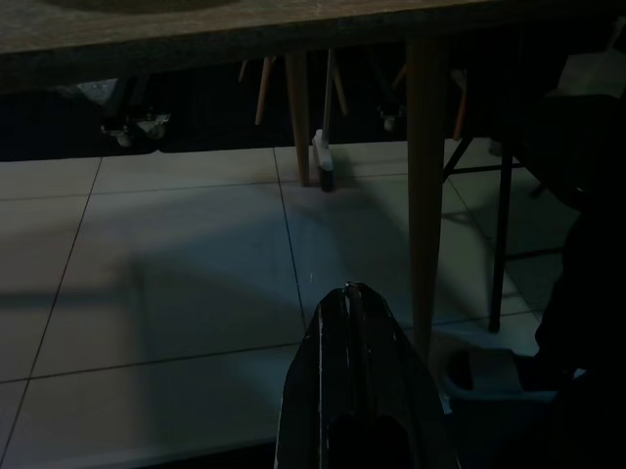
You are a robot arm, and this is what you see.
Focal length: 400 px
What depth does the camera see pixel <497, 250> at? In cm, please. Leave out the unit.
84.6
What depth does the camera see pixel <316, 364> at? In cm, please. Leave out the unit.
7.8
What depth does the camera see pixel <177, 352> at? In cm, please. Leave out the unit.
83.3
